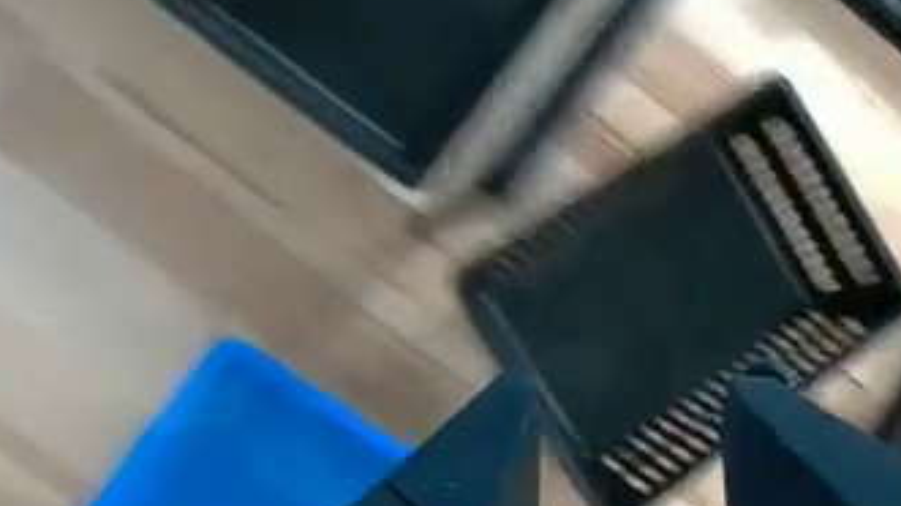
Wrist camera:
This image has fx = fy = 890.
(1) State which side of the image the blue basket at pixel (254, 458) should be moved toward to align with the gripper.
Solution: right
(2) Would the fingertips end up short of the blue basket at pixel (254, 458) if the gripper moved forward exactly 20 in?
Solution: no
